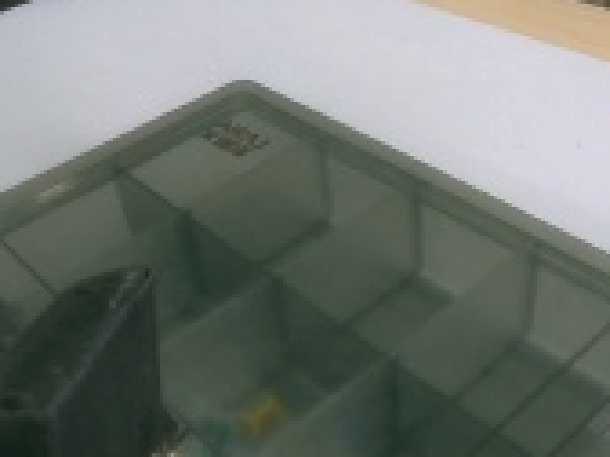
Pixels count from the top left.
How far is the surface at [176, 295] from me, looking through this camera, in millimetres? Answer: roughly 279mm
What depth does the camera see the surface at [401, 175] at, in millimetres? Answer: roughly 273mm
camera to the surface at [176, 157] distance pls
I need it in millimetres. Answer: roughly 312mm
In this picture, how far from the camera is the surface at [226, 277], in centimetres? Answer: roughly 26.4cm
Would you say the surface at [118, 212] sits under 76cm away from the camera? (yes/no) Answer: yes
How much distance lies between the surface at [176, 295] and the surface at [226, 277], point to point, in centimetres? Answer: roughly 2.6cm
